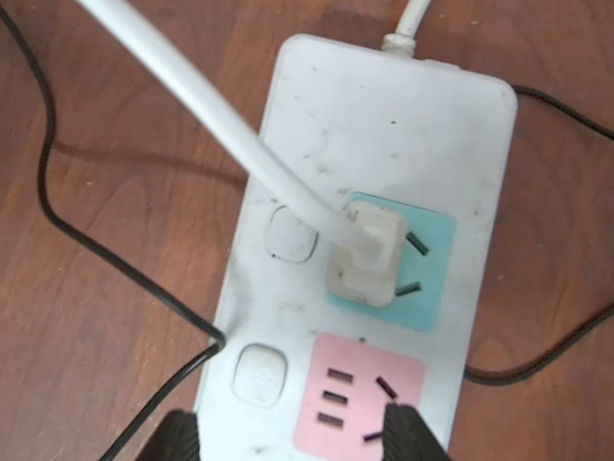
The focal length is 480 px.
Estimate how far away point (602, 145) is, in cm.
17.6
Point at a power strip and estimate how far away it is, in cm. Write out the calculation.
Pixel: (389, 129)
Edge pixels: (217, 310), (465, 361)
Size in pixels = √((465 - 217)² + (361 - 310)²) = 253 px
Real size ≈ 7.6 cm
Distance from the camera = focal length × real size / size in pixels = 480 × 7.6 / 253 = 14.4 cm
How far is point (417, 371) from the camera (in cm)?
14.1
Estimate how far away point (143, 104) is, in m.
0.19
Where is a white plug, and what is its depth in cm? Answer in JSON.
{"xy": [361, 276], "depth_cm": 13.8}
